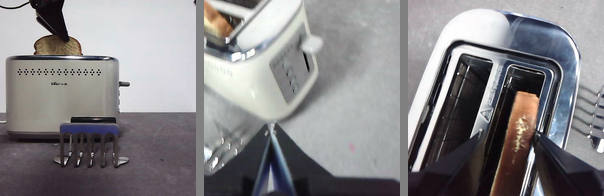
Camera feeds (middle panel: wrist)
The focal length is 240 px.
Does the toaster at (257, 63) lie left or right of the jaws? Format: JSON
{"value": "left"}
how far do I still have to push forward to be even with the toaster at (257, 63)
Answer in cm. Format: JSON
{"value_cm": 18.4}
